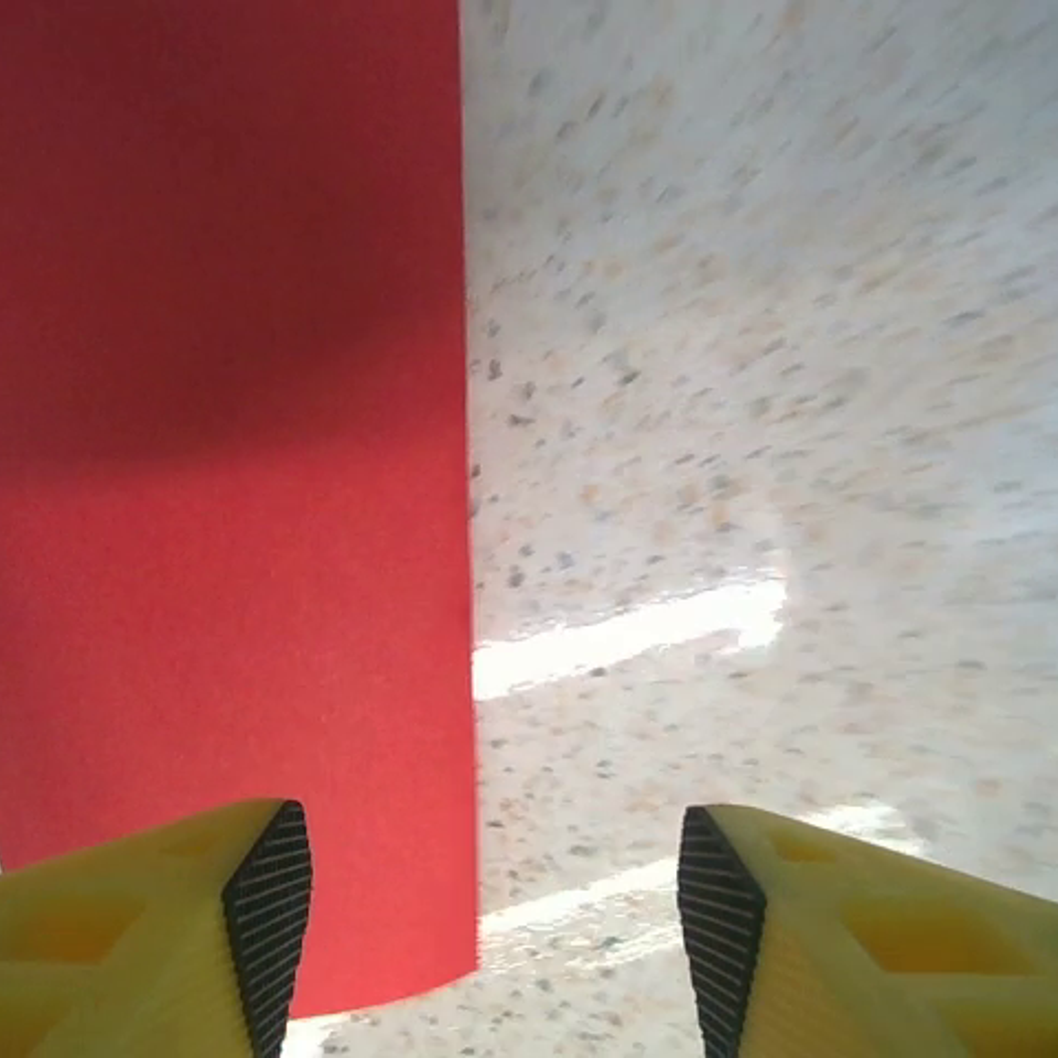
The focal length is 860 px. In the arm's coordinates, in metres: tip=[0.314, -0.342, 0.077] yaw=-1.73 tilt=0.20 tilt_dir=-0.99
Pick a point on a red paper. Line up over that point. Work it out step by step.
Red paper: pixel (157, 230)
Going straight down, the gripper lands at: (439, 583)
Offset right in the image ≈ -0.044 m
Offset up in the image ≈ 0.063 m
Image right, in the arm's axes = (cos(yaw), sin(yaw)) = (cos(-1.73), sin(-1.73)) = (-0.159, -0.987)
Image up, in the arm's axes = (-sin(yaw), cos(yaw)) = (0.987, -0.159)
Move = offset right × image right + offset up × image up = -0.044 × (-0.159, -0.987) + 0.063 × (0.987, -0.159) = (0.069, 0.033) m
Goal = tip + move = (0.314, -0.342) + (0.069, 0.033) = (0.383, -0.309) m
Length of the move = √(0.069² + 0.033²) = 0.076 m
Lined up to begin with (within 0.02 m)? 0.076 ≥ 0.02, so no
